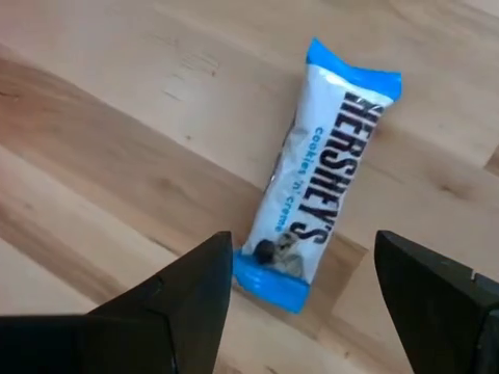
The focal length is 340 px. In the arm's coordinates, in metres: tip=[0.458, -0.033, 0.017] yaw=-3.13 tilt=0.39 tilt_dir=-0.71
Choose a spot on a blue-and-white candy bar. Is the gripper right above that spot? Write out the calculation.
Blue-and-white candy bar: pixel (324, 217)
Where the gripper would land: (314, 238)
Offset right in the picture: about 0.003 m
Offset up in the picture: about 0.007 m
Picture right, in the arm's axes = (cos(yaw), sin(yaw)) = (cos(-3.13), sin(-3.13)) = (-1.000, -0.012)
Picture up, in the arm's axes = (-sin(yaw), cos(yaw)) = (0.012, -1.000)
Move = offset right * picture right + offset up * picture up = 0.003 * (-1.000, -0.012) + 0.007 * (0.012, -1.000) = (-0.003, -0.007) m
Target = tip + move = (0.458, -0.033) + (-0.003, -0.007) = (0.455, -0.040) m
Distance to move = sqrt((-0.003)^2 + (-0.007)^2) = 0.008 m
Lined up (within 0.02 m)? 0.008 < 0.02, so yes
